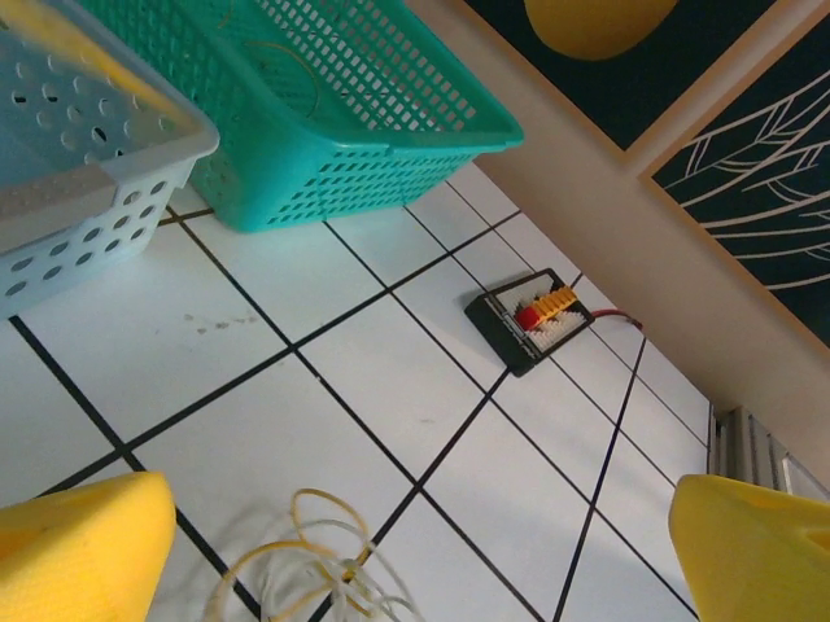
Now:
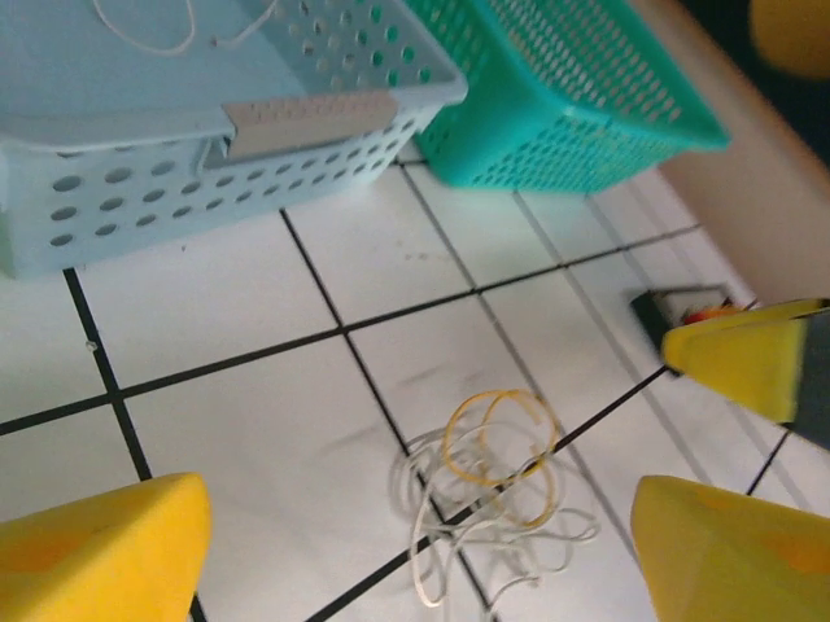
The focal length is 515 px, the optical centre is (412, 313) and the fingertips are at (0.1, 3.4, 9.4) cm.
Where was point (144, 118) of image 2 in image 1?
out of view
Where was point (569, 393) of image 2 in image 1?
[415, 430]
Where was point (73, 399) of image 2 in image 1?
out of view
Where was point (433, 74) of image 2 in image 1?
[177, 126]
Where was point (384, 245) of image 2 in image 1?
[168, 324]
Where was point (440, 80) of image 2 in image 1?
[184, 134]
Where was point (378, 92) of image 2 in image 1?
[87, 169]
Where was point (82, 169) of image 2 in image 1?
out of view
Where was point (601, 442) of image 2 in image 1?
[454, 473]
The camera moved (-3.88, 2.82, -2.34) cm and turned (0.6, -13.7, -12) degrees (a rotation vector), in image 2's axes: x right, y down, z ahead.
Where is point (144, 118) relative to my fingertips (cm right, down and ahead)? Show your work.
Same point in image 1: out of view, so can't triangulate
Estimated depth ≈ 14.1 cm
Right of the camera = (x - centre x) * depth / focal length = (144 - 412) * 14.1 / 515 = -7.3 cm
Down from the camera = (y - centre y) * depth / focal length = (118 - 313) * 14.1 / 515 = -5.3 cm
Offset = (right, down, depth) - fingertips = (-7.3, -5.3, 14.1) - (0.1, 3.4, 9.4) = (-7.4, -8.7, 4.7) cm
Between the fingers? no
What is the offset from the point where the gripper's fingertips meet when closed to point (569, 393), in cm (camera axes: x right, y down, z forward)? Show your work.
Same point in image 1: (415, 430)
Lens distortion: small
Without the rotation = (415, 430) rotated by (-0.6, 13.7, 12) degrees = (514, 450)
Disparity in y = 450 - 393 = 57 px
Pixels from centre = 450 - 313 = 137 px
Depth = (focal length * move down - pixels from centre * move ahead) / disparity = (515 * 2.82 - 137 * (-2.34)) / 57 = (1452.3 - (-320.58)) / 57 = 1772.88 / 57 = 31.1 cm
Right of the camera = (x - centre x) * depth / focal length = (569 - 412) * 31.1 / 515 = 9.5 cm
Down from the camera = (y - centre y) * depth / focal length = (393 - 313) * 31.1 / 515 = 4.8 cm
Offset = (right, down, depth) - fingertips = (9.5, 4.8, 31.1) - (0.1, 3.4, 9.4) = (9.4, 1.4, 21.7) cm
Between the fingers? no
